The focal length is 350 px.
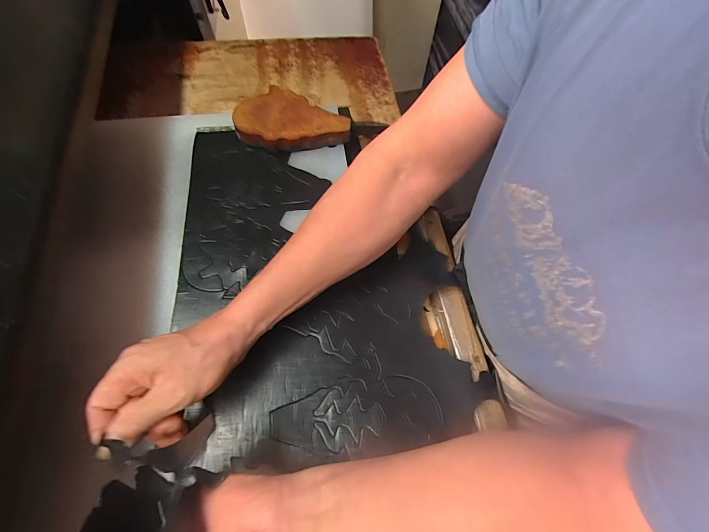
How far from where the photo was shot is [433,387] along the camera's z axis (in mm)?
343

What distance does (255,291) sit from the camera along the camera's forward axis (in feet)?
1.03

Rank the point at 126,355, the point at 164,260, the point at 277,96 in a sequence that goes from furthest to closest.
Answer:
the point at 277,96, the point at 164,260, the point at 126,355

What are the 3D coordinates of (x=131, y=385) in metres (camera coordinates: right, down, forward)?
(-0.177, 0.095, 0.274)

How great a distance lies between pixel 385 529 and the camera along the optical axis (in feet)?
0.75

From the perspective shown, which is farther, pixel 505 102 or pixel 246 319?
pixel 246 319

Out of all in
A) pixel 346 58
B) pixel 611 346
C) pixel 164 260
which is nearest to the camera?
pixel 611 346

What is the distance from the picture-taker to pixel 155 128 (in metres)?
0.50

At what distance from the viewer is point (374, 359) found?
0.36 metres

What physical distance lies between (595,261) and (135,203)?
0.49m

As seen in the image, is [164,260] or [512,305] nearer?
[512,305]

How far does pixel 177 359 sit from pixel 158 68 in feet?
1.82

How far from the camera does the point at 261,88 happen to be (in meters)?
0.59

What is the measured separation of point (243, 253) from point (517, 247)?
0.29m

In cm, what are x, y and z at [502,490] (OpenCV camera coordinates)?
(10.2, 15.5, 23.9)

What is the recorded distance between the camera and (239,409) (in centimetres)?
33.2

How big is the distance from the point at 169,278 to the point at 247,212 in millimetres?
119

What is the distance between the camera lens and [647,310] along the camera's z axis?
0.19 meters

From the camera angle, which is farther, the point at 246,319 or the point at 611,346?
the point at 246,319

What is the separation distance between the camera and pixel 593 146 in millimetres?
188

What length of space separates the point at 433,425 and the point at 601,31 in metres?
0.31

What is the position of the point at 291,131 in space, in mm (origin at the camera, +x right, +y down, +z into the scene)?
(-86, -183, 468)

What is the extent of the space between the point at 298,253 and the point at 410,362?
161mm
